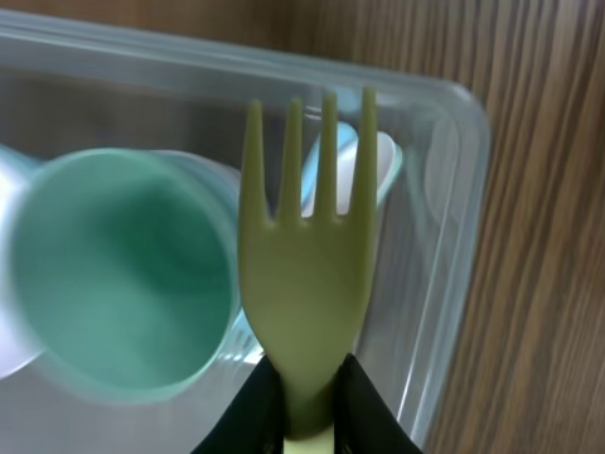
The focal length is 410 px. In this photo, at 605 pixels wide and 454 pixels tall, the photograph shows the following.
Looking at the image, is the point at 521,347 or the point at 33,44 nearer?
the point at 33,44

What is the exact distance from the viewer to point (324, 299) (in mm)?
83

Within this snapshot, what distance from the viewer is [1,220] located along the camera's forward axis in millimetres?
183

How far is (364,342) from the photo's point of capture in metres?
0.258

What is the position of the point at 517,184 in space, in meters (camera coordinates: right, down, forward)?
(0.124, -0.024, 0.232)

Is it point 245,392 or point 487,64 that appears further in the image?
point 487,64

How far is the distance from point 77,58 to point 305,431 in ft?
0.773

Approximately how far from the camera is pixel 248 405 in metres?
0.068

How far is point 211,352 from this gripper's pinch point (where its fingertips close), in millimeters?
54

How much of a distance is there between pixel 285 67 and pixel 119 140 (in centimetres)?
10.4

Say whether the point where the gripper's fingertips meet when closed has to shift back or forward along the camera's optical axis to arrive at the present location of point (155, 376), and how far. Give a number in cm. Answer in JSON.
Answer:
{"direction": "forward", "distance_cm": 3.7}

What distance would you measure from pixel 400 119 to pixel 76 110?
184mm

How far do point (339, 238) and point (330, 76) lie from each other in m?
0.161

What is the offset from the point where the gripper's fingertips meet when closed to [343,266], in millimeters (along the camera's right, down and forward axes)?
(7, -26, -10)

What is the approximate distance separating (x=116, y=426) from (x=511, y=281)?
10.95 inches

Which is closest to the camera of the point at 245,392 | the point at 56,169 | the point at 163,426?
the point at 245,392

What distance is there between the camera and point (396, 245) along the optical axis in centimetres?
24.3

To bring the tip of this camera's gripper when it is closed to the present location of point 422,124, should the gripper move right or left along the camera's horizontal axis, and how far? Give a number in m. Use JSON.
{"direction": "right", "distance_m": 0.066}

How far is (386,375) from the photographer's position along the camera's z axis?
263mm

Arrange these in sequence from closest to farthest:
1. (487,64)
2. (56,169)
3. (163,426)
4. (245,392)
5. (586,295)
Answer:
(245,392)
(56,169)
(487,64)
(586,295)
(163,426)

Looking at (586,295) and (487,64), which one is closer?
(487,64)

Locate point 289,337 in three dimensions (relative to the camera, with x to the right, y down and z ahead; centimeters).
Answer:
(-0.3, 2.2, 8.2)

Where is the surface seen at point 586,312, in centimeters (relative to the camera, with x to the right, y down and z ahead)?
(17.6, 5.3, 24.7)

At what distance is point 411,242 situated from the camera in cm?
24.2

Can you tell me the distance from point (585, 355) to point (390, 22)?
235 millimetres

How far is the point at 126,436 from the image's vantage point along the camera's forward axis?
28.4 cm

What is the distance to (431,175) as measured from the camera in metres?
0.233
